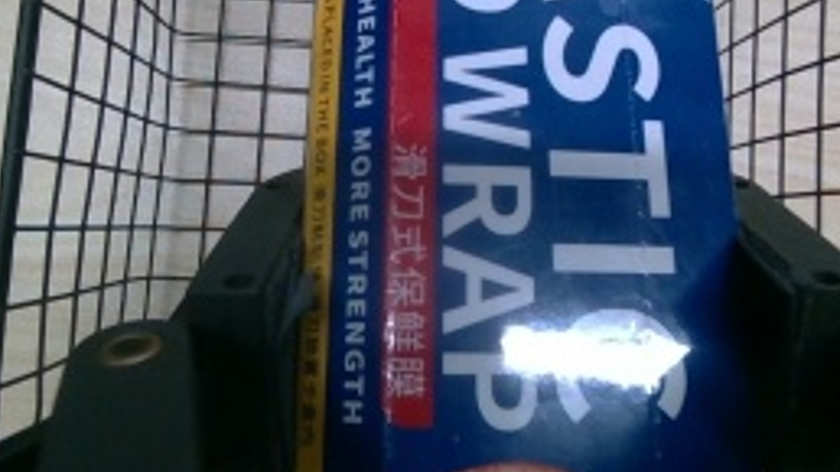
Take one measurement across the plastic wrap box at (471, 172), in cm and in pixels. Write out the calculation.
True size ≈ 5.0 cm
Edge pixels: (307, 172), (730, 172)
Apparent size = 730 - 307 = 423 px
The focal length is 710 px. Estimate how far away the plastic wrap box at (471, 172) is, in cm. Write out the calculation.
Depth = focal length × true size / apparent size = 710 × 5.0 / 423 = 8.4 cm
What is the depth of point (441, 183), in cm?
8.0
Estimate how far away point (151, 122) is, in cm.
17.5
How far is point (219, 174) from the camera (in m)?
0.194
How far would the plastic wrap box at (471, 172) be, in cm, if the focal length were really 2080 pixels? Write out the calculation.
Depth = focal length × true size / apparent size = 2080 × 5.0 / 423 = 24.6 cm
